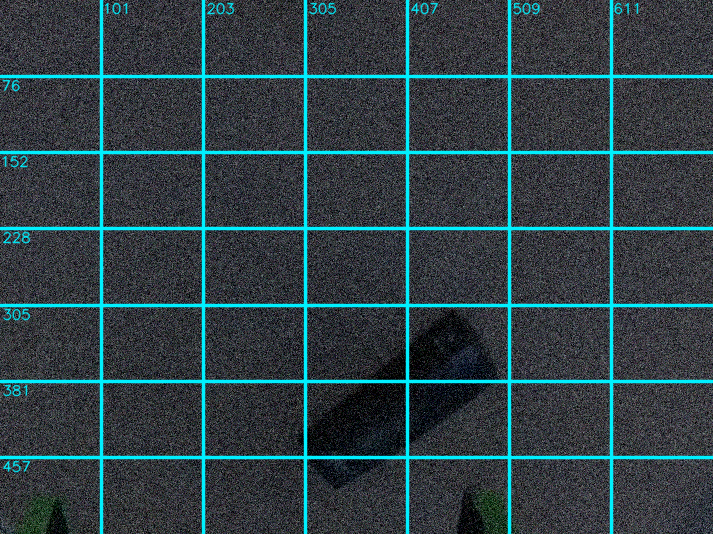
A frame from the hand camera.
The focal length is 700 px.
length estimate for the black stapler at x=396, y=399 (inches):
4
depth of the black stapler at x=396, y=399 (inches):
14
